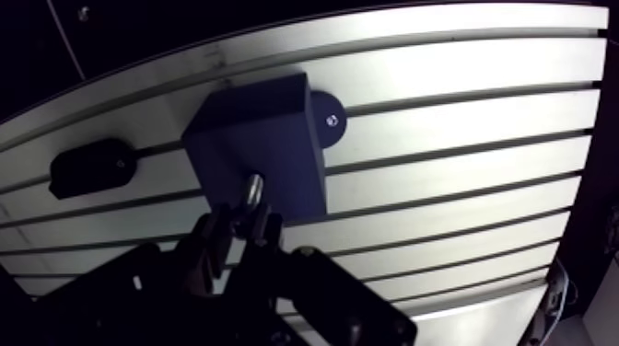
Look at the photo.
Which is closest to the camera between pixel (216, 167) and pixel (50, 176)?
pixel (216, 167)

Depth of pixel (305, 187) from the viewer?
roughly 21.6 cm

Measure pixel (50, 176) to pixel (399, 98), straight line.
roughly 34.8 cm

need distance pixel (560, 108) to pixel (216, 167)
roughly 29.0 cm

Judging from the image, how far is pixel (305, 187) from pixel (204, 92)?
roughly 10.9 cm

